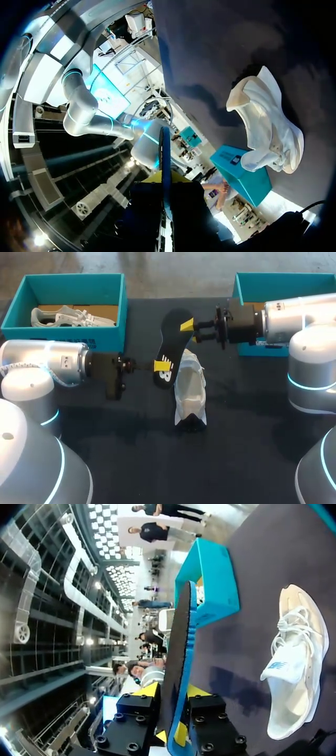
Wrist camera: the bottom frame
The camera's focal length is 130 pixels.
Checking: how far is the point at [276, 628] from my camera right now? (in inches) Around 8.9 in.
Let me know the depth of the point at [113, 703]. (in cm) Somewhere near 185.6 cm.
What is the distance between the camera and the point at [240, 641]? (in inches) 14.4 in from the camera.
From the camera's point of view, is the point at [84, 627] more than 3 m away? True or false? True
